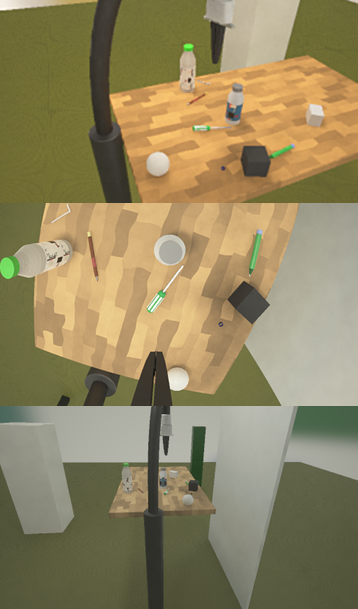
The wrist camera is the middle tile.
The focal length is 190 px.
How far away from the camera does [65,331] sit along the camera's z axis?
0.405 meters

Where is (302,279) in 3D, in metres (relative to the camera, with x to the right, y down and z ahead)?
(0.483, -0.100, 0.650)

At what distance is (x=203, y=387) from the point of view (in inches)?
19.41

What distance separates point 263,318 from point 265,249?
1.814 ft

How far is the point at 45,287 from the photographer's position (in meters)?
0.363

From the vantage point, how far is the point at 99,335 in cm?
41.5

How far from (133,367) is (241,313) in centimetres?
28.8

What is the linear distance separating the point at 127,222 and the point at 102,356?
0.313m

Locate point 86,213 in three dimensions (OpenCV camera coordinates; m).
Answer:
(-0.175, -0.181, 0.320)

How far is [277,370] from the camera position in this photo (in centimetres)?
64.8

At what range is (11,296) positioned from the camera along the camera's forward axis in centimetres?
112.5

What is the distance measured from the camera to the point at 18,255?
20.0 cm

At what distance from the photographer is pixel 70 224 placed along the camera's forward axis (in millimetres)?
323

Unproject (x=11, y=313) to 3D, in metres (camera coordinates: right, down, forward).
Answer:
(-1.377, 0.062, 1.175)

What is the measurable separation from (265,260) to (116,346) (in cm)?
38.6

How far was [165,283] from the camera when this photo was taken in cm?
38.4
